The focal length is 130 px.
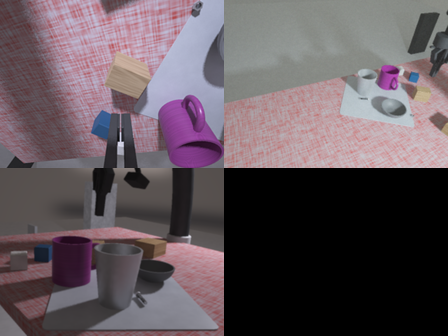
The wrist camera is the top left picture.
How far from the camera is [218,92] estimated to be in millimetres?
212

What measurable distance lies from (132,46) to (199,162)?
211 millimetres

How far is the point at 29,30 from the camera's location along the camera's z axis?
19.1cm

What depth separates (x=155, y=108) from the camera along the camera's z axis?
0.25 m

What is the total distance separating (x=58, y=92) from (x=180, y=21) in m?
0.23

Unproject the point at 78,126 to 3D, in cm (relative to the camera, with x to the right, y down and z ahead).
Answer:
(-7.5, 9.4, 30.0)

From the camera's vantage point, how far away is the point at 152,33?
0.570 ft

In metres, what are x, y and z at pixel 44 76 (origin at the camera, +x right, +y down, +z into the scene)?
(-0.117, -0.014, 0.233)

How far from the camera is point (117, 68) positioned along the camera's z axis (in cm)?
15.6

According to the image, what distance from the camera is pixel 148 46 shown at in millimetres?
184

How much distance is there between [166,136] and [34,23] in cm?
25.7

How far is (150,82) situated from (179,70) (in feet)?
0.17

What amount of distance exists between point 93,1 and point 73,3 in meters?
0.03

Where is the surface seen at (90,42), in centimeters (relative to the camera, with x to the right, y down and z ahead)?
(-3.1, -6.2, 19.0)

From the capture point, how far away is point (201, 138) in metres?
0.16

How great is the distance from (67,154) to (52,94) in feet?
0.67

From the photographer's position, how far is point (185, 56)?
0.18 meters

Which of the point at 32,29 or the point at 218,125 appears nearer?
the point at 32,29

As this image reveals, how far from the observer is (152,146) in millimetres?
316
